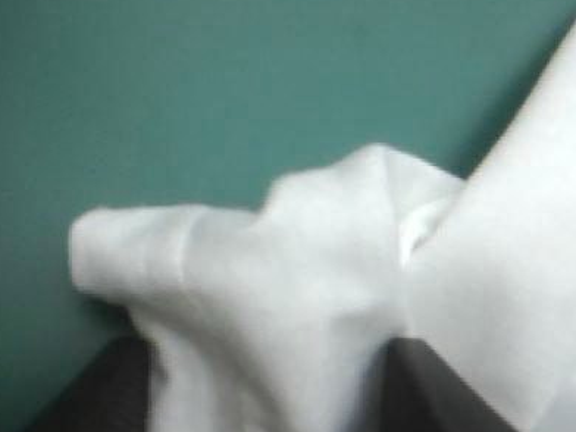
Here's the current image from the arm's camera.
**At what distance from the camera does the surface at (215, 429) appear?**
126mm.

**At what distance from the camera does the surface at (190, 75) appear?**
153mm.

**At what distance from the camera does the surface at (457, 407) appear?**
94mm.

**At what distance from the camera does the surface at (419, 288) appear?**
137mm.

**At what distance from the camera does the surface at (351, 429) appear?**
129mm.

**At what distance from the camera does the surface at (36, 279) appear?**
134mm.

